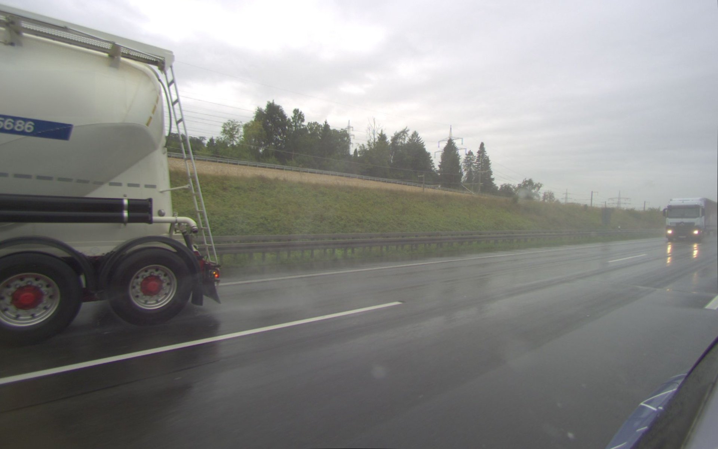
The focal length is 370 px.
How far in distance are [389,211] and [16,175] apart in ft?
66.6

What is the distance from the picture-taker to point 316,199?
844 inches

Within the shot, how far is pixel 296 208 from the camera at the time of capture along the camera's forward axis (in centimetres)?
1937

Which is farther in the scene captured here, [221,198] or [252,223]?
[221,198]

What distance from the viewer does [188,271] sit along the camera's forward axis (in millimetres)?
5539

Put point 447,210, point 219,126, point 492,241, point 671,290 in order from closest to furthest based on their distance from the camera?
1. point 219,126
2. point 671,290
3. point 492,241
4. point 447,210

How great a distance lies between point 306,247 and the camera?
1343 centimetres

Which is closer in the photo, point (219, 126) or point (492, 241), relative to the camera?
point (219, 126)

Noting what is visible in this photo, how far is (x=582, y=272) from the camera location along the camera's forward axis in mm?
10669

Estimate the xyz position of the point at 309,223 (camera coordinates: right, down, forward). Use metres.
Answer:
(-2.20, 0.17, 18.13)

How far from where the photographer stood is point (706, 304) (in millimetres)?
6631

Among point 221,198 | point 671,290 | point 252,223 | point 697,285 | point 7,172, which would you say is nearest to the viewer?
point 7,172

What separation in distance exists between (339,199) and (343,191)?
159 centimetres

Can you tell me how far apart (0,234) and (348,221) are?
1623cm

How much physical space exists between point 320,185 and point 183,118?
1898 centimetres

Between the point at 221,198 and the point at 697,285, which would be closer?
the point at 697,285

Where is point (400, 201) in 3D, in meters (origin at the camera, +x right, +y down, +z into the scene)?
(3.28, -1.26, 26.15)

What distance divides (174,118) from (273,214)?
12387 millimetres

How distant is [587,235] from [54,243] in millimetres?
38002

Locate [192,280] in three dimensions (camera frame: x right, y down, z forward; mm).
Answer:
(-2392, 860, 5498)

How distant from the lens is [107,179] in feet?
16.3

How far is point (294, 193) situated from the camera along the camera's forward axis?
21.1 meters

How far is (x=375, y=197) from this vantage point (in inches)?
989
